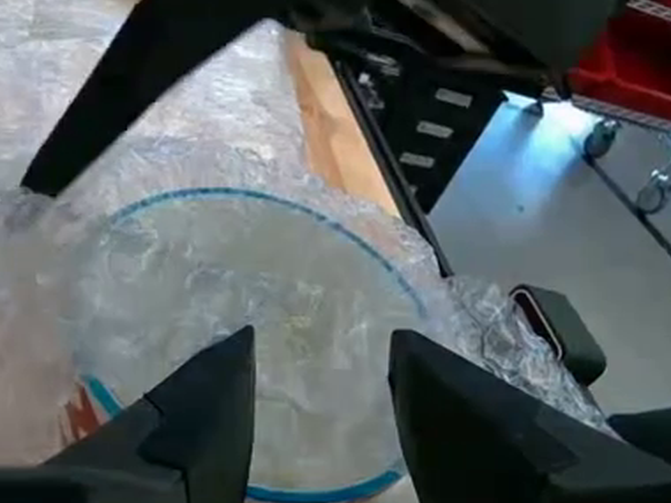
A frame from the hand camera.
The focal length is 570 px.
Operator: Depth check: which is nearer the camera, the spot at (654, 325) or the spot at (112, 2)?
Robot: spot at (112, 2)
Operator: Depth check: which is nearer the camera, the spot at (505, 405) or the spot at (223, 27)?
Robot: spot at (505, 405)
Operator: Depth check: which is nearer the camera, the spot at (223, 135) or the spot at (459, 412)?
Robot: spot at (459, 412)
Operator: Give me the range from the camera to the spot at (239, 496). In millimeters, please. Just the number.
Robot: 86
Operator: Estimate the real-world distance between the spot at (654, 325) and the spot at (459, 412). In millimeters, please. Just the number.
Robot: 2282
